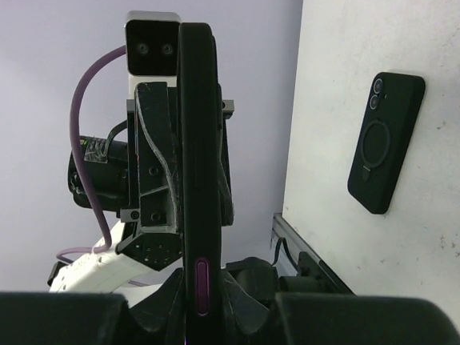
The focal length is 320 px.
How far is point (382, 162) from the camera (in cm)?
32.8
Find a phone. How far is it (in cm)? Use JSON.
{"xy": [397, 94], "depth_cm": 30.7}
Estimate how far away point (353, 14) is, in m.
0.408
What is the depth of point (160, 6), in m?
0.565
